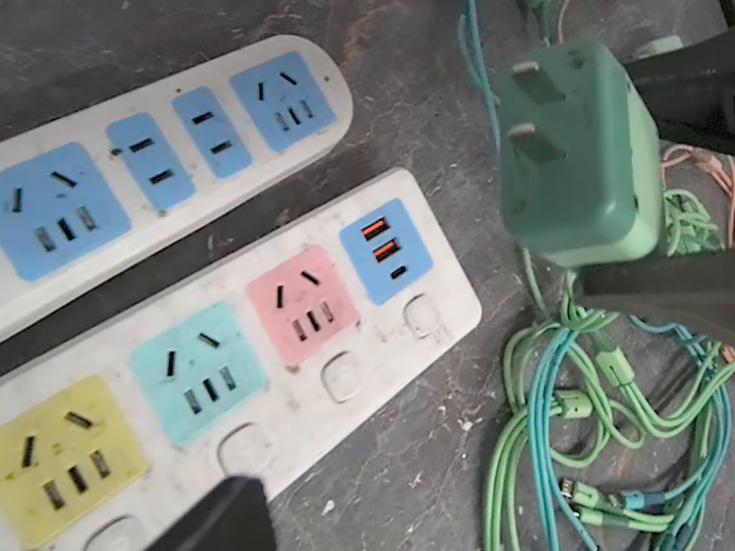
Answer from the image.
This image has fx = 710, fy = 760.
Looking through the camera, the point at [582, 437] is about 39 cm away.
The distance from the camera to the point at [191, 229] is 30 cm.
In the real scene, the point at [686, 431] and the point at [700, 274] are separated by 32 cm, point to point.
The point at [486, 514] sits 35 cm from the camera.
The distance between the lens and the point at [497, 483] is 35 cm.
The camera is separated from the point at [686, 431] by 42 cm.
Between the point at [700, 274] and the point at [304, 45], the more distant from the lens is the point at [304, 45].
